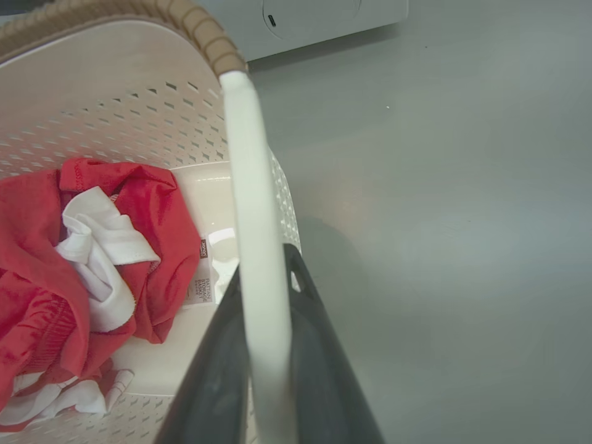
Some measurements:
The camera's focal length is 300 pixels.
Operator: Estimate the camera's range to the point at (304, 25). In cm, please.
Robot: 24.7 cm
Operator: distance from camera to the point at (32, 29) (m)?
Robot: 0.128 m
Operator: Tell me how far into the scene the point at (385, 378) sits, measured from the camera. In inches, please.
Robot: 8.1 in
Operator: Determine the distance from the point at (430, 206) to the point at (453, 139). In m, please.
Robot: 0.049 m
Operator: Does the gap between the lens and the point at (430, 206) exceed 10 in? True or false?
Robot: False
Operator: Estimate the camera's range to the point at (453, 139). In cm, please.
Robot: 21.7 cm
